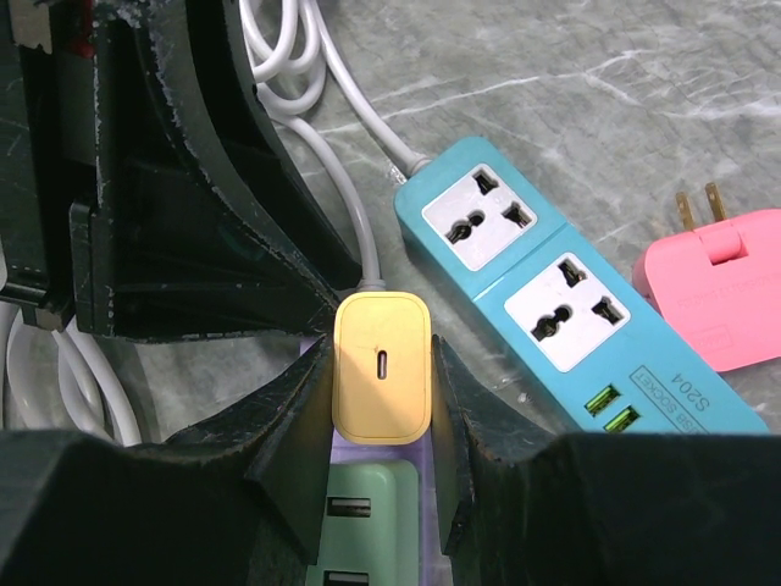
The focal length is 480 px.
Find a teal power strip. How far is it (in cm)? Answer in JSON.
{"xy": [537, 281], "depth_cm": 18.1}
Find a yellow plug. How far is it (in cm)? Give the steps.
Location: (381, 368)
Edge pixels: (381, 292), (381, 443)
Apparent size = 443 − 292 = 151 px
Actual size ≈ 4.2 cm
Depth = focal length × actual size / apparent size = 480 × 4.2 / 151 = 13.4 cm
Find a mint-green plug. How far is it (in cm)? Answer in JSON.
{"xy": [348, 514], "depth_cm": 12.6}
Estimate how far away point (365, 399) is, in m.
0.131
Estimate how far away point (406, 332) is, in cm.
13.6
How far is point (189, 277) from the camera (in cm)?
14.8
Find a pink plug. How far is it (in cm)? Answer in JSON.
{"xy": [720, 294], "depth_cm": 18.4}
